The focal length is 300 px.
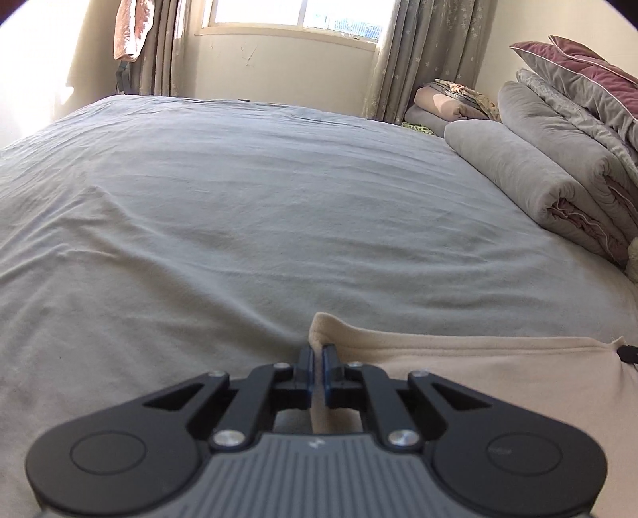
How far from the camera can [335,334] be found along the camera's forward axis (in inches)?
6.65

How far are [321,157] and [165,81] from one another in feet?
6.345

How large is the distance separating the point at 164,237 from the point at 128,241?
0.106 feet

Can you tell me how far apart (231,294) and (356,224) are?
6.45 inches

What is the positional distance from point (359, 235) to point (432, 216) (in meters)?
0.136

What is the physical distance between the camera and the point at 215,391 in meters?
0.079

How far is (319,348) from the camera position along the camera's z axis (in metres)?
0.159

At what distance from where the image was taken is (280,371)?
0.105 meters

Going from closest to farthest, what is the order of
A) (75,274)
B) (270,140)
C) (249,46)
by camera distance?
(75,274)
(270,140)
(249,46)

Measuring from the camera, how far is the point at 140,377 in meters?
0.130

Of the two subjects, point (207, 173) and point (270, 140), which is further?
point (270, 140)

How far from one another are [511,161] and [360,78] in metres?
1.695

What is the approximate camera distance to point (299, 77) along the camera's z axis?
1.753 metres

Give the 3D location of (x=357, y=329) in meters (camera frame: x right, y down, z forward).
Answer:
(0.024, 0.029, 0.172)

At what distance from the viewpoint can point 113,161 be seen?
356mm

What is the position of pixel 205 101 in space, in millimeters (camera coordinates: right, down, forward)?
(-404, -652, 887)

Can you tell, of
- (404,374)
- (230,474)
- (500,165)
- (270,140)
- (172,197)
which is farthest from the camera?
(500,165)

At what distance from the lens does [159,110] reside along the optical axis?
27.99 inches

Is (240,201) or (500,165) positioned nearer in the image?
(240,201)

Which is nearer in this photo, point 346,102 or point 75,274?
point 75,274

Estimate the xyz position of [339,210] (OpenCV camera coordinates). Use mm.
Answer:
(25, -76, 319)

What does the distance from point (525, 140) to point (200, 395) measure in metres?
0.899

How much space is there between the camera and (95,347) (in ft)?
0.442
